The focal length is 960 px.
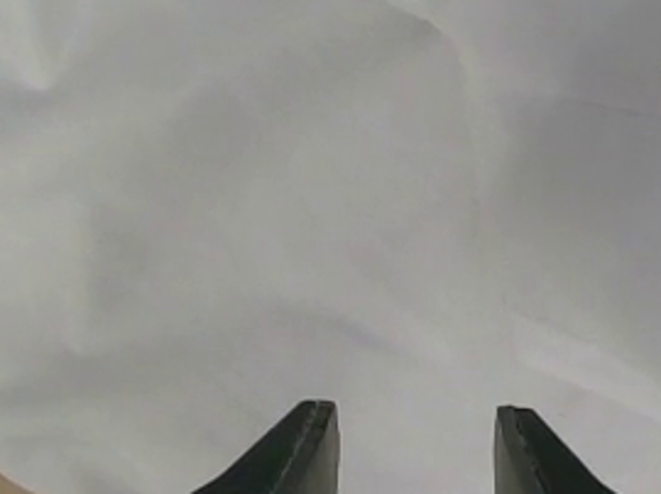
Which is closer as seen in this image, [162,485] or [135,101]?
[135,101]

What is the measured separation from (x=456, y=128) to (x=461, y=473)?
0.302ft

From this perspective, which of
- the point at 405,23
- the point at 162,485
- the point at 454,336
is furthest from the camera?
the point at 162,485

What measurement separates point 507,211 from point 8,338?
14.5 cm

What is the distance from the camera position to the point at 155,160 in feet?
0.794

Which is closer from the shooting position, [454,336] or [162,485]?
[454,336]

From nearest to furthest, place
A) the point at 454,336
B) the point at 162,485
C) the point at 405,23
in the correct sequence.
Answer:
1. the point at 405,23
2. the point at 454,336
3. the point at 162,485

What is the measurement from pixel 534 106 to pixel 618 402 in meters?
0.076

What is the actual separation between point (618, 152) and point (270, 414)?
11.5 cm

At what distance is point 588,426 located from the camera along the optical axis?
0.234 m

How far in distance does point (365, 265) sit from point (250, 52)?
0.186ft

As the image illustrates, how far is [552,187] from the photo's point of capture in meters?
0.216

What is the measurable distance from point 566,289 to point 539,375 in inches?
0.95

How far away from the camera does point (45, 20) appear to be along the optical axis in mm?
237

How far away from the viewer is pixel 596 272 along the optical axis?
8.65 inches

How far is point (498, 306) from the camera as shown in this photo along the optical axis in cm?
23.0

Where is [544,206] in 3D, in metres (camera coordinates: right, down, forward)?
(0.049, -0.009, 0.218)

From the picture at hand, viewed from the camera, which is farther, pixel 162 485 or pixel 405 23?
pixel 162 485

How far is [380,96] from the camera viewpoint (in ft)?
0.723

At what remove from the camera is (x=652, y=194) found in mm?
210

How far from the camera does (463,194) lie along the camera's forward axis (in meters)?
0.223

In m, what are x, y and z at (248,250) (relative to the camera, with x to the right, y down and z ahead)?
(-0.020, 0.001, 0.244)

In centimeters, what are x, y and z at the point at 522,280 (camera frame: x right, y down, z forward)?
(4.6, 0.8, 22.5)
